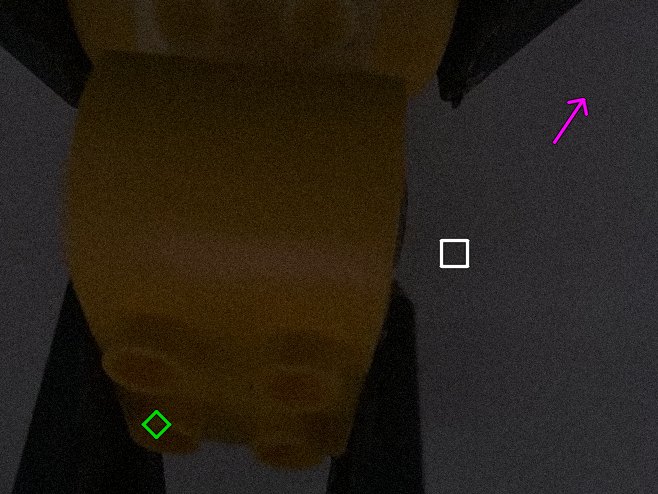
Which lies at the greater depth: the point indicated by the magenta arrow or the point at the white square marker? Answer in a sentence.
Between the point indicated by the magenta arrow and the point at the white square marker, the more distant from the lens is the point at the white square marker.
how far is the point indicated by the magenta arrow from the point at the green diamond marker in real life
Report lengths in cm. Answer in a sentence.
A string stretched from the point at the green diamond marker to the point indicated by the magenta arrow would measure 10.7 cm.
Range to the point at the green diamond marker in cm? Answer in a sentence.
The estimated depth of the point at the green diamond marker from the camera is 6.6 cm.
